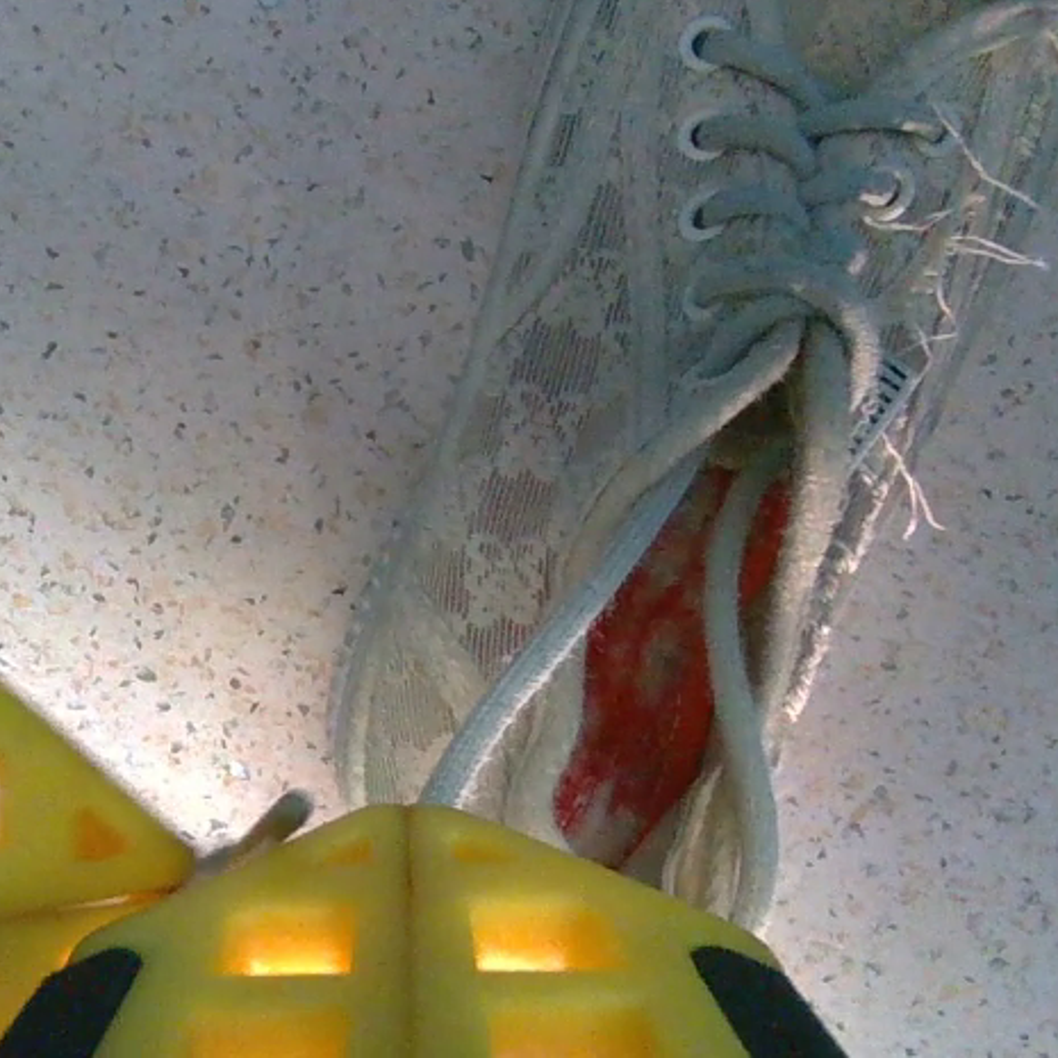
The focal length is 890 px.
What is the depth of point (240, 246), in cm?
19.8
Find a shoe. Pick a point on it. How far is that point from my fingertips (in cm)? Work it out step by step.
Where the fingertips would meet: at (412, 851), depth ≈ 9.3 cm
Shoe: at (783, 176), depth ≈ 13.6 cm
Forward = object depth - fingertip depth = 13.6 - 9.3 = 4.3 cm
Right of the fingertips ≈ 5.8 cm
Down from the fingertips ≈ -8.8 cm
Straight-line distance = sqrt(forward^2 + right^2 + down^2) = sqrt(4.3^2 + 5.8^2 + (-8.8)^2) = 11.4 cm
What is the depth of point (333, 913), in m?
0.071
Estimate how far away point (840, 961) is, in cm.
19.5
